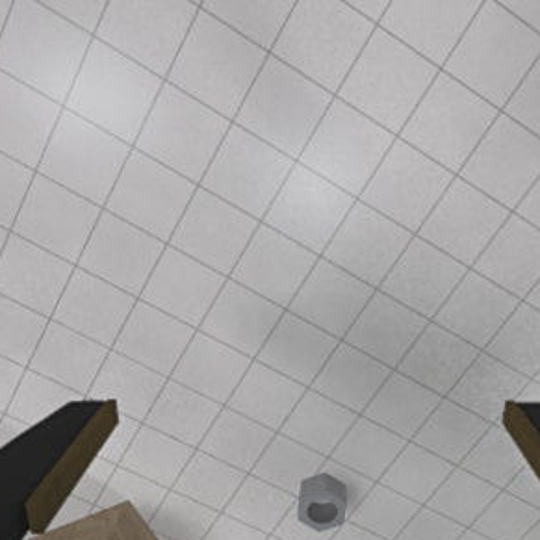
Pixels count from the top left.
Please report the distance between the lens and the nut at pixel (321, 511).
16.2 centimetres

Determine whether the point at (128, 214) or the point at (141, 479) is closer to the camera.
The point at (128, 214)

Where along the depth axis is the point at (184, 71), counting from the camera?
12.1 centimetres

